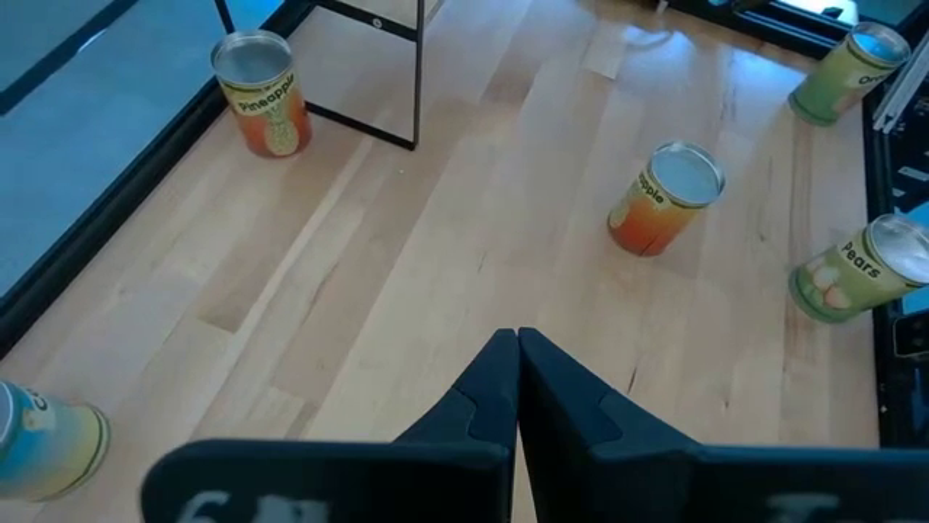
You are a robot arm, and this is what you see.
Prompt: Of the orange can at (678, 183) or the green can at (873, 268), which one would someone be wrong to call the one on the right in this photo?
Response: the orange can

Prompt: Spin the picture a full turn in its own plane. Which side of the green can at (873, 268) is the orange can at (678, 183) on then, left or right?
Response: left

